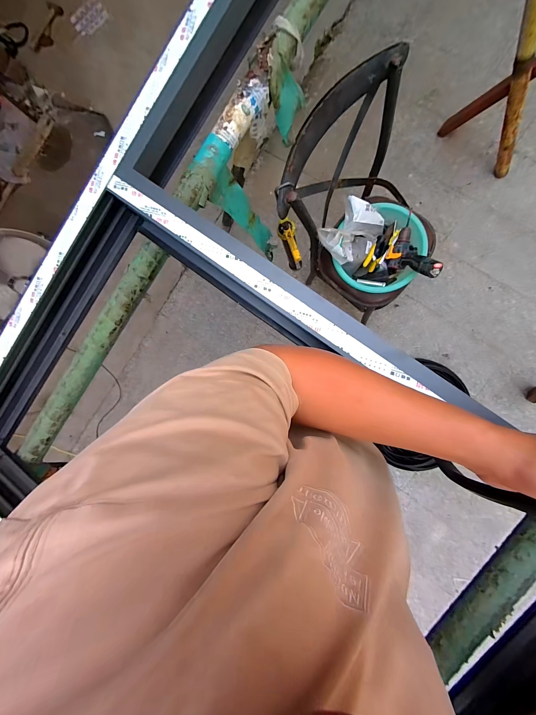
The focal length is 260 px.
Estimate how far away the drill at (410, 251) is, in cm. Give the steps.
Opposite edges: (412, 211), (412, 270)
Real size ≈ 20.2 cm
Size in the image = 270 − 211 = 59 px
Depth = focal length × real size ÷ size in the image = 260 × 20.2 ÷ 59 = 89.0 cm
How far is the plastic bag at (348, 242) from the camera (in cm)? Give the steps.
Opposite edges: (376, 209), (332, 257)
Real size ≈ 23.0 cm
Size in the image = √((376 − 332)² + (257 − 209)²) = 65 px
Depth = focal length × real size ÷ size in the image = 260 × 23.0 ÷ 65 = 92.0 cm
